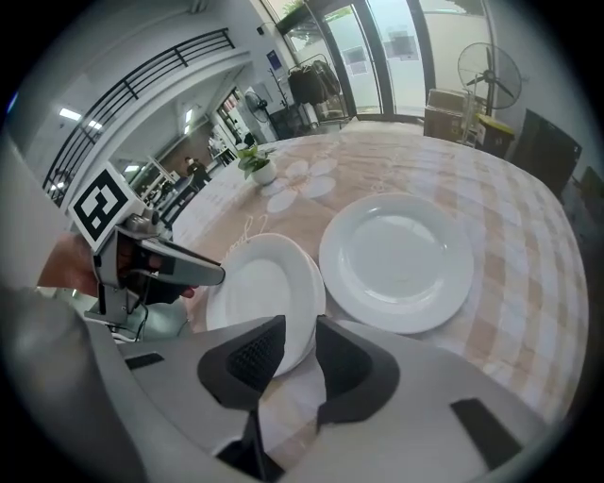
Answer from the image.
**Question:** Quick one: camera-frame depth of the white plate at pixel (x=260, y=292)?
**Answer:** 0.150 m

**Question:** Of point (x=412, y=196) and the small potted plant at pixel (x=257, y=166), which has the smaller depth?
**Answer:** point (x=412, y=196)

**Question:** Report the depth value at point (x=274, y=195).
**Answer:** 0.273 m

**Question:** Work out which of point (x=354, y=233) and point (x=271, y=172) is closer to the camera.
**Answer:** point (x=354, y=233)

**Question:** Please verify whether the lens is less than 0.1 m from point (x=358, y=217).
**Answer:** nope

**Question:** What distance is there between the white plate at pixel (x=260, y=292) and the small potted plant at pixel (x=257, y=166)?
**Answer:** 0.260 m

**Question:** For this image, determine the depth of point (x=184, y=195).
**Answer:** 1.223 m

